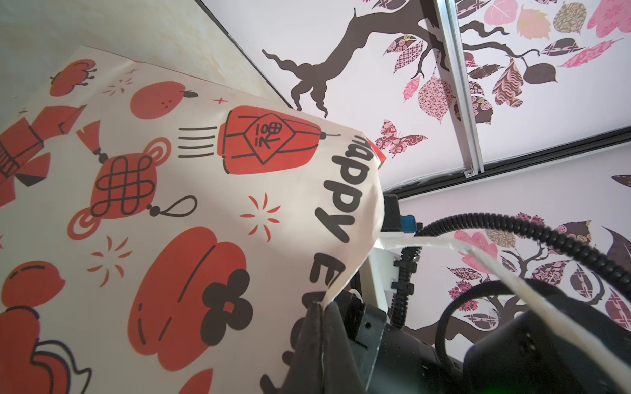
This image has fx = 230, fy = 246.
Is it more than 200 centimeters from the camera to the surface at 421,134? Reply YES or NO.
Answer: NO
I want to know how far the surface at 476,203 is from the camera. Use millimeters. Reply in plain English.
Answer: The camera is separated from the surface at 476,203 by 832 millimeters.
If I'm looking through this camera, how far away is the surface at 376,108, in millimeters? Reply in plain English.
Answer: The z-distance from the camera to the surface at 376,108 is 701 millimeters.
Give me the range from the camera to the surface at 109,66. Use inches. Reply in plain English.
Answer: Along the camera's viewing axis, the surface at 109,66 is 8.9 inches out.
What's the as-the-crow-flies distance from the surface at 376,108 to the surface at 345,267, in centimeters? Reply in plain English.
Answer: From the surface at 376,108 to the surface at 345,267 it is 68.8 centimeters.
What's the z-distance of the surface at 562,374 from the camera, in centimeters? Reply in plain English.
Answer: The z-distance from the camera to the surface at 562,374 is 8.9 centimeters.
